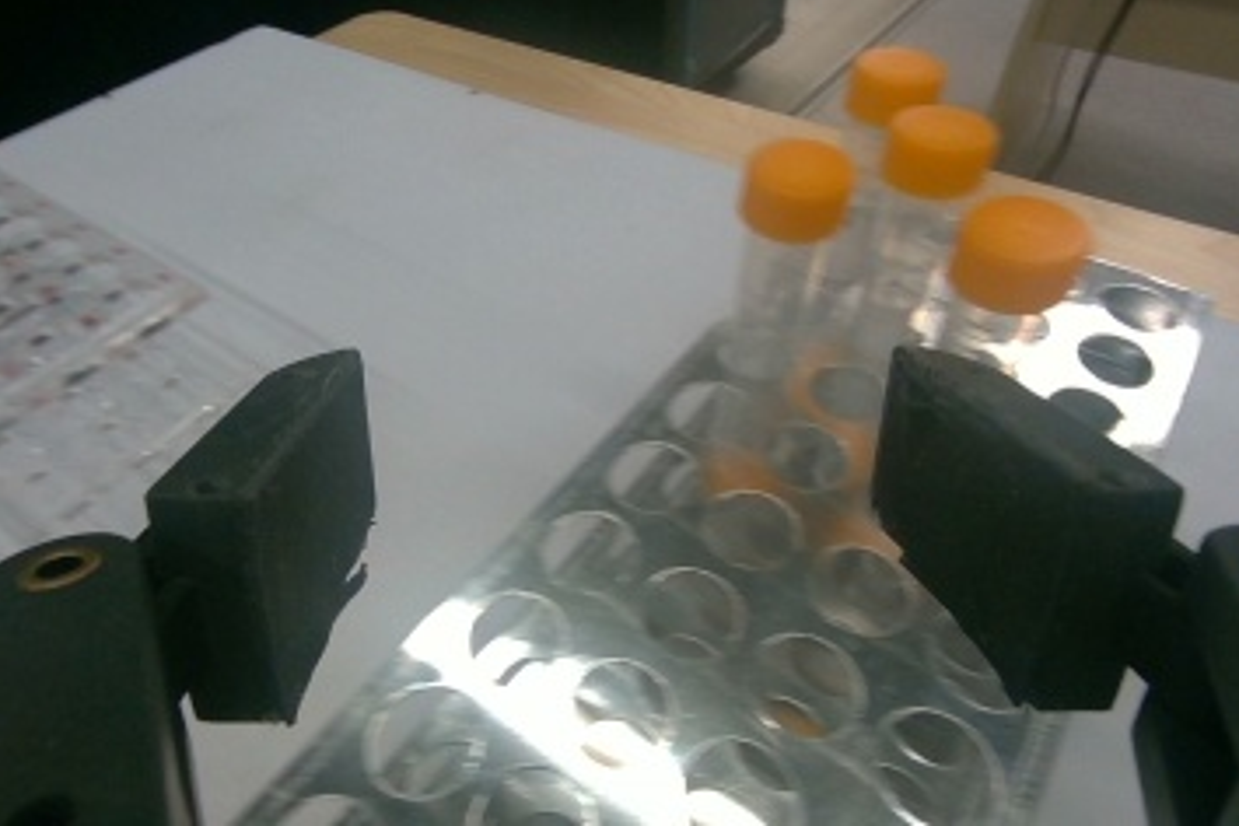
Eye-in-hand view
Q1. Estimate the distance from the camera to the smooth orange cap at 799,169. Answer in centimetres. Leave out the unit.
A1. 14.5

Q2. the smooth orange cap at 799,169 how wide
Answer in centimetres. Leave out the unit.
A2. 1.8

